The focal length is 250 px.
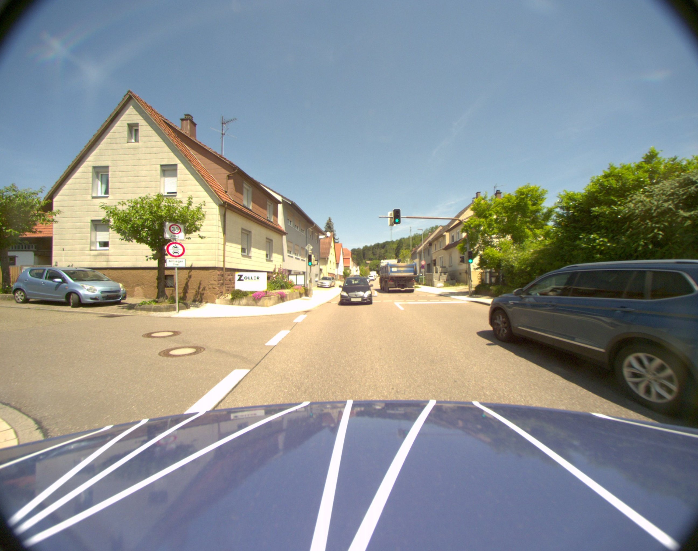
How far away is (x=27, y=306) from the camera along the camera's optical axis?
937 centimetres

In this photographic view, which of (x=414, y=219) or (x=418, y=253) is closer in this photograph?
(x=414, y=219)

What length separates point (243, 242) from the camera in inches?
577

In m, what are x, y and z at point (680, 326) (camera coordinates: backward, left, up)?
(-2.38, -3.21, -0.47)

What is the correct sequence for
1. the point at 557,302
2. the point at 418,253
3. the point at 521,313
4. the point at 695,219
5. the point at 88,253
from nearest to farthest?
the point at 557,302
the point at 521,313
the point at 695,219
the point at 88,253
the point at 418,253

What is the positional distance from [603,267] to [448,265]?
28096 millimetres

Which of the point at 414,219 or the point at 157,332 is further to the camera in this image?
the point at 414,219

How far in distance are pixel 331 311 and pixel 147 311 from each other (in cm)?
705

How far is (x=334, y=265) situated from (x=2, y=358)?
145 ft

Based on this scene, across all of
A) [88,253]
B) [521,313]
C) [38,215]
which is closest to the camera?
[521,313]

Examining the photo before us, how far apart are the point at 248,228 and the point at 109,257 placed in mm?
6711

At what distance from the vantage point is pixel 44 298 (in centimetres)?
910

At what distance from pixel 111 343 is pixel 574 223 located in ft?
46.4

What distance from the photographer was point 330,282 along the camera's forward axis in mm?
31528

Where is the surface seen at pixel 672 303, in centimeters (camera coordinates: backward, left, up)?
(-321, -421, -33)

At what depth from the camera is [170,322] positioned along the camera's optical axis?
8260 millimetres

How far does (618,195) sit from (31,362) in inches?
570

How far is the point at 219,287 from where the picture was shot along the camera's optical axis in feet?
39.6

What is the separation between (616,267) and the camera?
7142mm

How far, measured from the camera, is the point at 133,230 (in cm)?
837

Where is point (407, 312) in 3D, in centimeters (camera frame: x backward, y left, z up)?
(-1086, -251, -152)

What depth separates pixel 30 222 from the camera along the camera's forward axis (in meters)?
10.2
